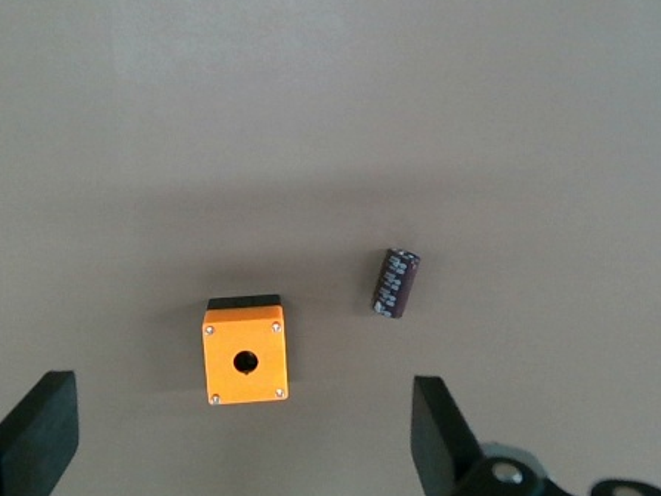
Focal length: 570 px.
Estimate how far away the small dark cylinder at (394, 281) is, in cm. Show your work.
Actual size ≈ 6.8 cm
Endpoints: (384, 316), (405, 250)
Apparent size = √((405 − 384)² + (316 − 250)²) = 69 px
Distance = focal length × actual size / apparent size = 570 × 6.8 / 69 = 56.2 cm
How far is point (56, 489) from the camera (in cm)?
58.7
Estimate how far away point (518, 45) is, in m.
0.54
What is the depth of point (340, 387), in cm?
58.5
